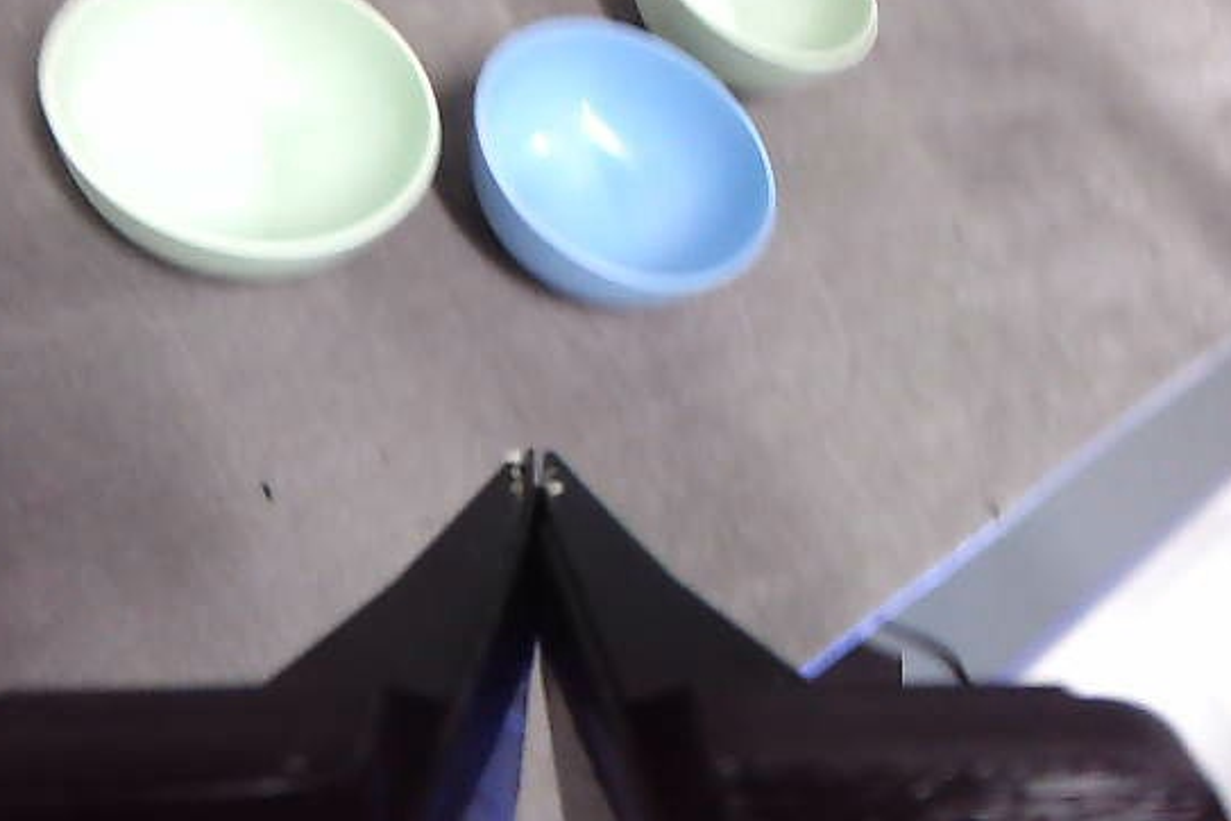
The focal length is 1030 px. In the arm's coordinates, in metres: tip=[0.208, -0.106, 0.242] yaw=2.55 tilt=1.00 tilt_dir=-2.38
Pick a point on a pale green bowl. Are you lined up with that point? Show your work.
Pale green bowl: pixel (236, 109)
Where the gripper would land if lowered vertically: (284, 808)
Gap right in the picture ≈ -0.055 m
Gap up in the picture ≈ 0.250 m
Picture right, in the arm's axes = (cos(yaw), sin(yaw)) = (cos(2.55), sin(2.55)) = (-0.830, 0.558)
Picture up, in the arm's axes = (-sin(yaw), cos(yaw)) = (-0.558, -0.830)
Move = gap right × picture right + gap up × picture up = -0.055 × (-0.830, 0.558) + 0.250 × (-0.558, -0.830) = (-0.094, -0.238) m
New position = tip + move = (0.208, -0.106) + (-0.094, -0.238) = (0.114, -0.344) m
Length of the move = √((-0.094)² + (-0.238)²) = 0.256 m
Lined up (within 0.02 m)? 0.256 ≥ 0.02, so no
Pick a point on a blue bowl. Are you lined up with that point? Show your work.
Blue bowl: pixel (620, 166)
Where the gripper would land if lowered vertically: (284, 808)
Gap right in the picture ≈ 0.116 m
Gap up in the picture ≈ 0.268 m
Picture right, in the arm's axes = (cos(yaw), sin(yaw)) = (cos(2.55), sin(2.55)) = (-0.830, 0.558)
Picture up, in the arm's axes = (-sin(yaw), cos(yaw)) = (-0.558, -0.830)
Move = gap right × picture right + gap up × picture up = 0.116 × (-0.830, 0.558) + 0.268 × (-0.558, -0.830) = (-0.246, -0.158) m
New position = tip + move = (0.208, -0.106) + (-0.246, -0.158) = (-0.038, -0.264) m
Length of the move = √((-0.246)² + (-0.158)²) = 0.292 m
Lined up (within 0.02 m)? 0.292 ≥ 0.02, so no
